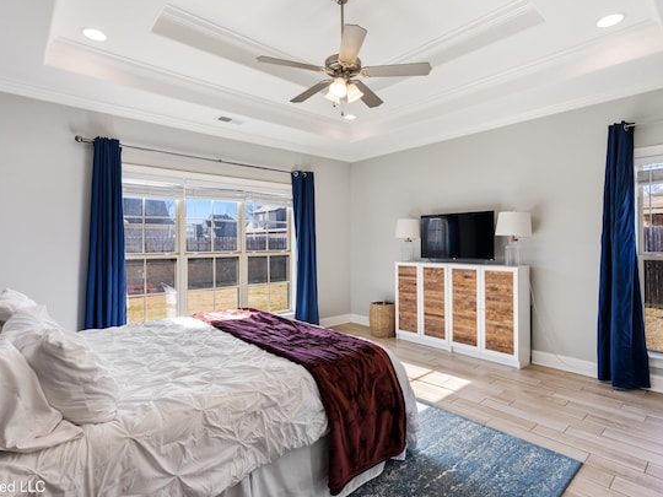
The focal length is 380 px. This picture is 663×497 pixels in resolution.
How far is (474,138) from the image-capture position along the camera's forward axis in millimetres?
4589

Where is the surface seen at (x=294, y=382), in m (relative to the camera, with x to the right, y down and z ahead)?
(-0.19, 0.69, 1.95)

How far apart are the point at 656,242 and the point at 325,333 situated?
3180 millimetres

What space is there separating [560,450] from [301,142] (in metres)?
4.27

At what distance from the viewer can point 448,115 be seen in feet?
13.9

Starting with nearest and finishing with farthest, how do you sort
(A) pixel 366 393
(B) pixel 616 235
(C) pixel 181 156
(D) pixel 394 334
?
1. (A) pixel 366 393
2. (B) pixel 616 235
3. (C) pixel 181 156
4. (D) pixel 394 334

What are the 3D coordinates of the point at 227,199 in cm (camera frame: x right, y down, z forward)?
(-132, -62, 480)

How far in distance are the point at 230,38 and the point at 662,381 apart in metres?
4.71

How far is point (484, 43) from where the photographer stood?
3.12 meters

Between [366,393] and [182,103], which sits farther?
[182,103]

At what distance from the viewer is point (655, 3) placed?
229cm

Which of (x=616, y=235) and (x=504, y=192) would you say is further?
(x=504, y=192)

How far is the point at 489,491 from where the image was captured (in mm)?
2081

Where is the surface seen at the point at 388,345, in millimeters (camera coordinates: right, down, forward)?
(731, 1247, 4870)

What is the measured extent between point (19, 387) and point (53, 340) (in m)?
0.18

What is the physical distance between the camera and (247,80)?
3609mm

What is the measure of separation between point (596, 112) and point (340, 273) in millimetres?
3771

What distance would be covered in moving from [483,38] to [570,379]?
10.5 feet

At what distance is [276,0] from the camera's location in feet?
8.65

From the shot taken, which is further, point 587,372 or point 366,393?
point 587,372

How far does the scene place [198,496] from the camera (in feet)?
4.97

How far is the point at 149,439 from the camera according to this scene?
4.84 feet

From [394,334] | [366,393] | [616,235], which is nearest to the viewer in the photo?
[366,393]
